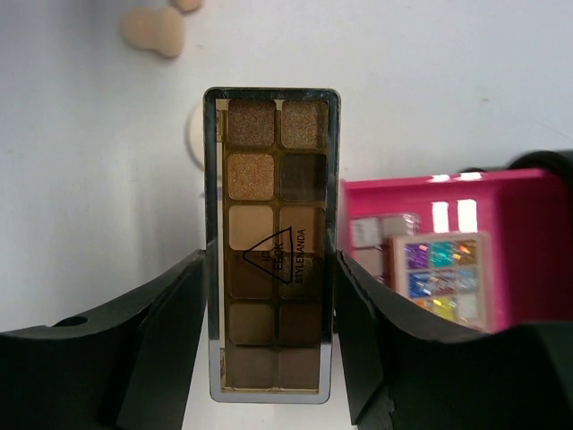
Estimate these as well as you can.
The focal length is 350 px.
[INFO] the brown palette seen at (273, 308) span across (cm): 3.9
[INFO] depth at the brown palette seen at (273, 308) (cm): 13.8
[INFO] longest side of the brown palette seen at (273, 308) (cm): 11.4
